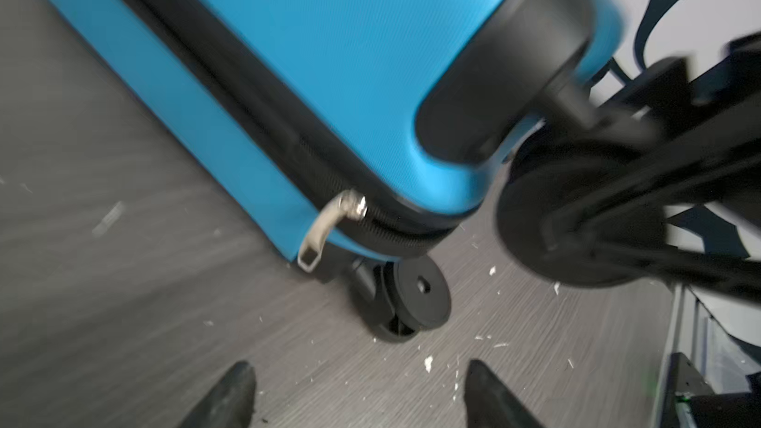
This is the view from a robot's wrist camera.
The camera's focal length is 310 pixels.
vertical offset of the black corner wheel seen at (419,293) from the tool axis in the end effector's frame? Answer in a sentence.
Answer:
You'd move 2.5 inches down.
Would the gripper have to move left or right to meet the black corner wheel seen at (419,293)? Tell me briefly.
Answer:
Right!
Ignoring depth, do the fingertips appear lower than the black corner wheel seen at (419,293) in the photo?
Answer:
Yes.
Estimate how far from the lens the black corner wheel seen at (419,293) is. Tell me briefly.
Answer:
Roughly 8.7 inches.
